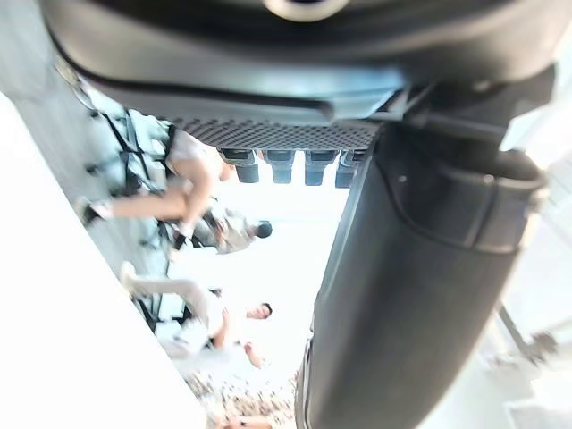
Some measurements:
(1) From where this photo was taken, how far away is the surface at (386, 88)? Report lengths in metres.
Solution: 0.044
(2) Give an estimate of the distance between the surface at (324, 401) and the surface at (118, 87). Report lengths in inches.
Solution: 3.2
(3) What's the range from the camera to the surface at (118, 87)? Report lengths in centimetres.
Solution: 4.5
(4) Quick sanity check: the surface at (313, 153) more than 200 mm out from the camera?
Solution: no
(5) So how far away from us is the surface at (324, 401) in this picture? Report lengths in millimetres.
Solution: 68
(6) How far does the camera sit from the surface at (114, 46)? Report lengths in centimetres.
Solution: 3.9
